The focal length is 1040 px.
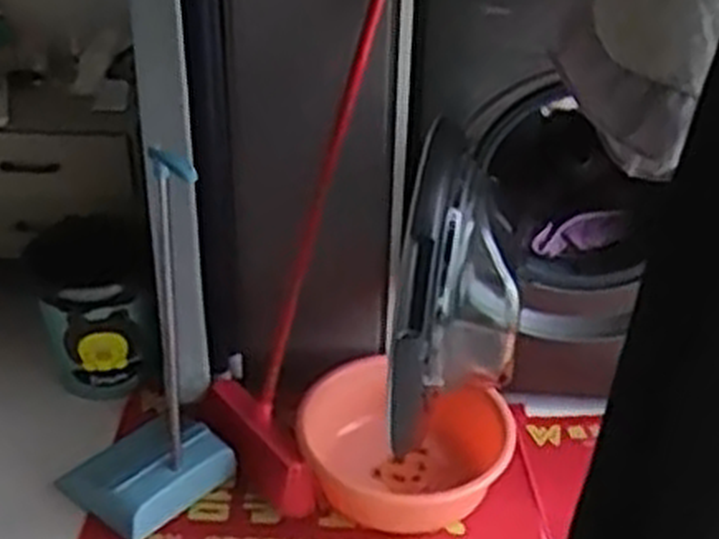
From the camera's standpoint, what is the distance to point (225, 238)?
2.080 metres

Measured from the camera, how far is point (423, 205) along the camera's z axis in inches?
56.04

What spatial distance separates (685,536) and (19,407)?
63.90 inches

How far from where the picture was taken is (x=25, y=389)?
6.504ft

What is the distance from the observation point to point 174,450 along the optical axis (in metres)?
1.818

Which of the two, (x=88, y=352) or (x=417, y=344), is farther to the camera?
(x=88, y=352)

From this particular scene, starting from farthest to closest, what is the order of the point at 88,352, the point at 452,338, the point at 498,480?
the point at 88,352
the point at 498,480
the point at 452,338

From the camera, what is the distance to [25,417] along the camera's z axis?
1.937 meters

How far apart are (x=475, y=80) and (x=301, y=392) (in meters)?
0.685

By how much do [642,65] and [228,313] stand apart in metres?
1.396

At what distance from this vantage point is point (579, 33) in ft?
2.646

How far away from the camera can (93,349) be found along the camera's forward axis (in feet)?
6.540

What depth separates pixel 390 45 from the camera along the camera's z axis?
1.734 meters

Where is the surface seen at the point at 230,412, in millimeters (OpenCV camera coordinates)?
(-231, 256, 1845)

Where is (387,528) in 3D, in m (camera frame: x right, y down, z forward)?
(0.048, 0.447, 1.797)

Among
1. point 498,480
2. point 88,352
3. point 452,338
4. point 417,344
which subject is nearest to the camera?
point 417,344

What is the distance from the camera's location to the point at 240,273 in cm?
201.4

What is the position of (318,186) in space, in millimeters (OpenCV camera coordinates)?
(-72, -145, 1798)

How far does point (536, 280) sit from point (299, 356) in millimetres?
476

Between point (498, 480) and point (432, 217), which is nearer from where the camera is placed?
point (432, 217)

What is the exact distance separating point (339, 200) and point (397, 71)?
25.7 centimetres

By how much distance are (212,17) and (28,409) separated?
0.821m
